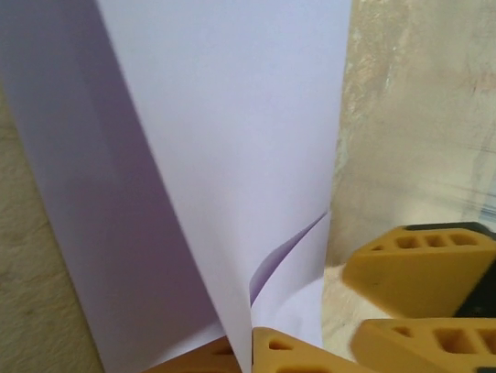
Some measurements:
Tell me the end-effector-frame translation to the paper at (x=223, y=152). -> 0.7cm to the left, 4.7cm up, 1.7cm forward
